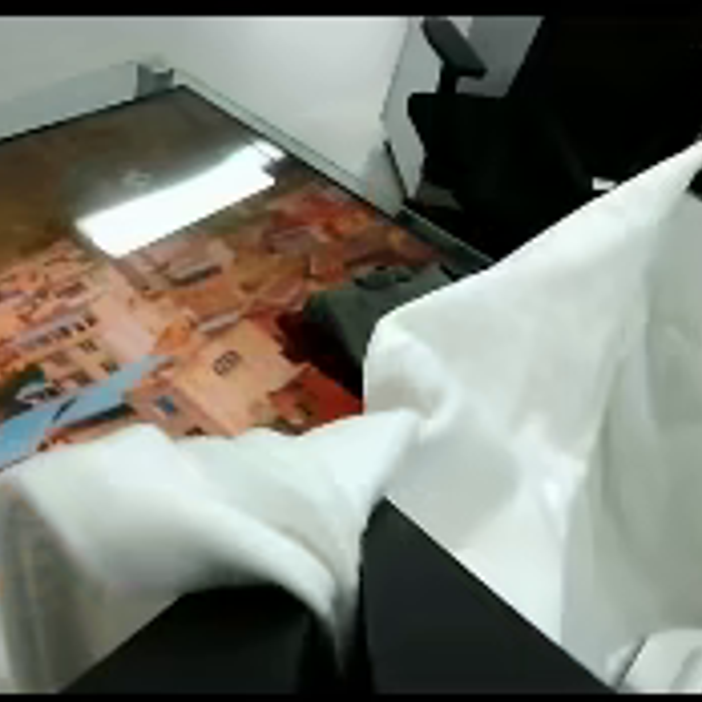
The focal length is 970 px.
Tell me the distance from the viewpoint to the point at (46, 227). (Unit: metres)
Roughly 1.060 m.
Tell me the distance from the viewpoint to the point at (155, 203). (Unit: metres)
Roughly 1.143 m.
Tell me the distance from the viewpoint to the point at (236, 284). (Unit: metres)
Roughly 1.081 m.
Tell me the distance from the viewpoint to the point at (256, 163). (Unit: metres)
Roughly 1.265 m.
